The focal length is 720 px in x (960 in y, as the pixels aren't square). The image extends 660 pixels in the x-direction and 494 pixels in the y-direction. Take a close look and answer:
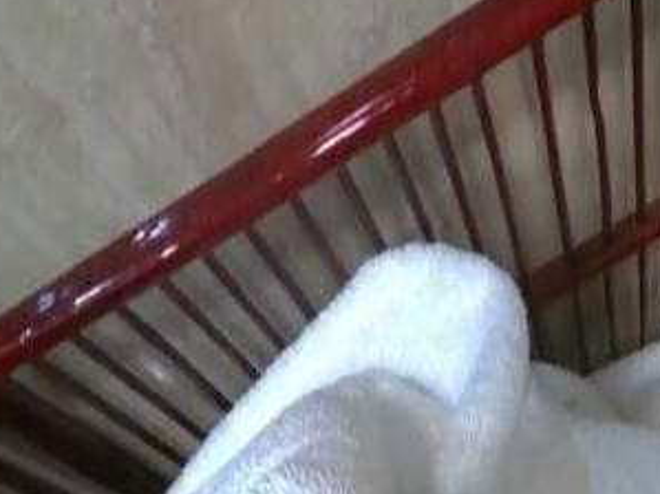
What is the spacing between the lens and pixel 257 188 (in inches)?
9.95

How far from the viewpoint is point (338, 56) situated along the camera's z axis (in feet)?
1.00

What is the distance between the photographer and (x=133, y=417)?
14.10 inches

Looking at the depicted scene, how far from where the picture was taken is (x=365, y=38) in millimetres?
302

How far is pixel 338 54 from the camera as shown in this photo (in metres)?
0.30
